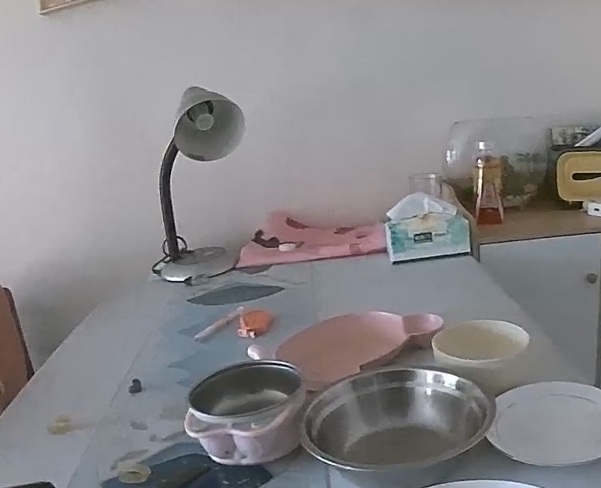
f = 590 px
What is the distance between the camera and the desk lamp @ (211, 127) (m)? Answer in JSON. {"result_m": 1.194}
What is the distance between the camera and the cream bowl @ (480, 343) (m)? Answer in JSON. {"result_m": 0.697}
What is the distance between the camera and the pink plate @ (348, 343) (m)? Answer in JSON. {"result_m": 0.833}
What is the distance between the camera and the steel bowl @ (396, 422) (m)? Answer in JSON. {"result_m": 0.620}
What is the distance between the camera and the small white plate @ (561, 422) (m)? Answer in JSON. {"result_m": 0.561}
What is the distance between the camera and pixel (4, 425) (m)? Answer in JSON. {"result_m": 0.760}
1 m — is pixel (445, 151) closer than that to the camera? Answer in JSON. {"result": false}
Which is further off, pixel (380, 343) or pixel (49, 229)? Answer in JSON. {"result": "pixel (49, 229)"}
